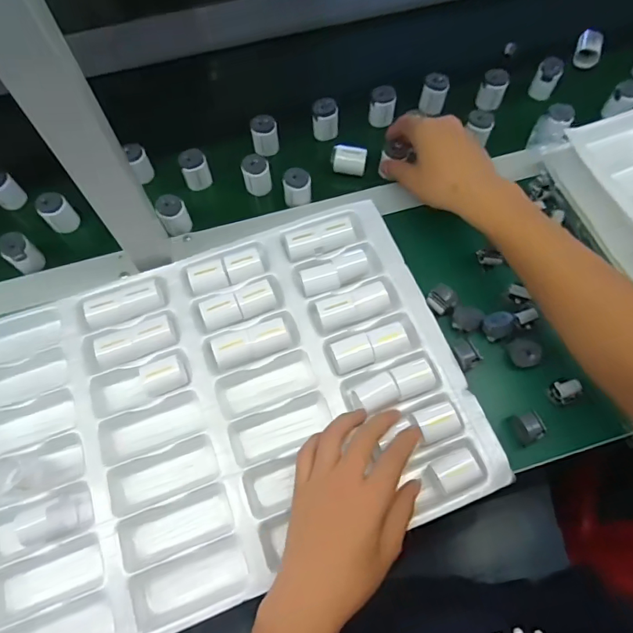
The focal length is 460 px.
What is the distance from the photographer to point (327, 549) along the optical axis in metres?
0.337

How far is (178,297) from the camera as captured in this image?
468 mm

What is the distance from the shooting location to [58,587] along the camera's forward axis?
15.16 inches

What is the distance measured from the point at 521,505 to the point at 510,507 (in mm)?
13

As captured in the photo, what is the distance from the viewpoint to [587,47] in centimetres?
60.8

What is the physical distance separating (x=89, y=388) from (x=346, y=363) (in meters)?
0.241

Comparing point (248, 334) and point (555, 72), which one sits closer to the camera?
point (248, 334)

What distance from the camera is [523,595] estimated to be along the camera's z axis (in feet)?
1.400

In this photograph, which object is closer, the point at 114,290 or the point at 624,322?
the point at 624,322

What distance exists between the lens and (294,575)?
1.110ft

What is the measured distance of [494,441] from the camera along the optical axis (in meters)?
0.406

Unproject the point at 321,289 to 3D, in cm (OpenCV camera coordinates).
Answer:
(0.5, -2.7, 46.3)

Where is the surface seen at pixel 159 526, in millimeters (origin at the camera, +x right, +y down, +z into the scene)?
(-137, 183, 404)

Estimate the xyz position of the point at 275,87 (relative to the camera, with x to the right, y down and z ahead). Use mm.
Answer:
(-91, -507, 1023)

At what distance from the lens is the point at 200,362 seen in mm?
440

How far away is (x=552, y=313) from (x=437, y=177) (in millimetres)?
166

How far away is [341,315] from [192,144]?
77.8 centimetres

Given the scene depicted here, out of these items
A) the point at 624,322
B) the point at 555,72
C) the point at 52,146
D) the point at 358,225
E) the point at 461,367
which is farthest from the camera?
the point at 555,72

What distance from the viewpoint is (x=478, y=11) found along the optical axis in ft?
2.816

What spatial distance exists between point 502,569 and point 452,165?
1.401 ft

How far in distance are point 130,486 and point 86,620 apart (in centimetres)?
11.6

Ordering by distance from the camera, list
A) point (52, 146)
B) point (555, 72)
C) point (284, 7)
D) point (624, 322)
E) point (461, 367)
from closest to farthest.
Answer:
point (52, 146) < point (624, 322) < point (461, 367) < point (555, 72) < point (284, 7)

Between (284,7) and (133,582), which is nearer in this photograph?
(133,582)
